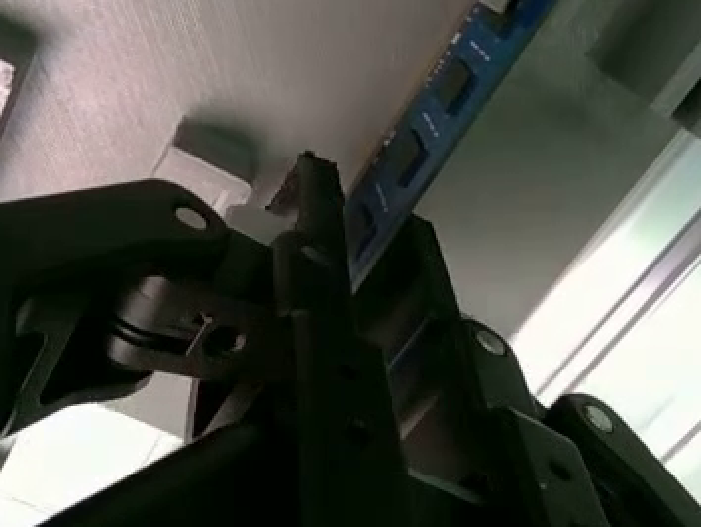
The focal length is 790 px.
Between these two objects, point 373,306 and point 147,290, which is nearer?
point 147,290

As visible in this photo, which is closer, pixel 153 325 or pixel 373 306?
pixel 153 325

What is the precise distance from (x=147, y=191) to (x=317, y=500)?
0.059m

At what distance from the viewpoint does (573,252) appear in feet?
0.578

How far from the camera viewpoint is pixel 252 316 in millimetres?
109

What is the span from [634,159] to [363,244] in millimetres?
63

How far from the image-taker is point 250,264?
0.385 ft

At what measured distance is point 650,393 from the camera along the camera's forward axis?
0.206 m

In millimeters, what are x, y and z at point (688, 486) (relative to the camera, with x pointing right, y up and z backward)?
(94, -63, -224)

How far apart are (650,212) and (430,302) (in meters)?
0.075

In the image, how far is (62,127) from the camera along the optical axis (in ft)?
0.494

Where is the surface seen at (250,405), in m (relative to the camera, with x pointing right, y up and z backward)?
(-0.014, -0.019, -0.105)

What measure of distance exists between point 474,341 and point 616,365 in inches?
3.52

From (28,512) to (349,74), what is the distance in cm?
14.9

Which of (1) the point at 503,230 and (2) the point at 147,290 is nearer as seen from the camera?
(2) the point at 147,290

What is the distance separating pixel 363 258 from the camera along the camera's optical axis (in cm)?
14.4

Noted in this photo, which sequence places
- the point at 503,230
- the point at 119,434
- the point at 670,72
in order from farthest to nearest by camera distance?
the point at 119,434 > the point at 503,230 > the point at 670,72

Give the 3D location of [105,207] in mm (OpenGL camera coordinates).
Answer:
(-33, 8, -105)

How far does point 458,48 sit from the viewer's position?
0.144 metres

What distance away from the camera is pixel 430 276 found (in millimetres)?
139

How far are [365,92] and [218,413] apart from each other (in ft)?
0.236

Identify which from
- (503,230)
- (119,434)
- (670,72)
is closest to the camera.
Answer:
(670,72)

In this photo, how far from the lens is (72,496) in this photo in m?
0.208
